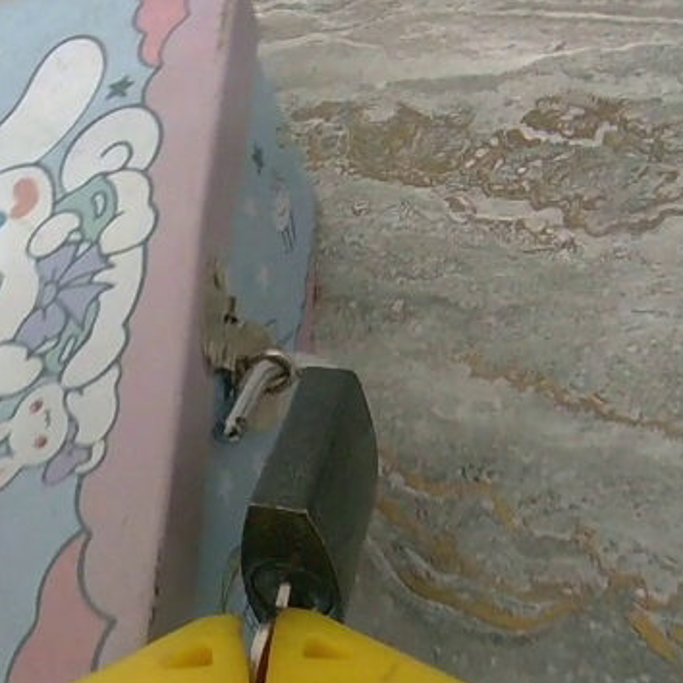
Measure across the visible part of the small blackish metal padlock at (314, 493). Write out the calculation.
True span ≈ 3.0 cm
Edges: (288, 592), (347, 372)
Span in pixels = sqrt((347 - 288)^2 + (592 - 372)^2) = 228 px
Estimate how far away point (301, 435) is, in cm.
9.5
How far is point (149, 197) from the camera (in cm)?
13.6
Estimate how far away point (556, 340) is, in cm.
17.3
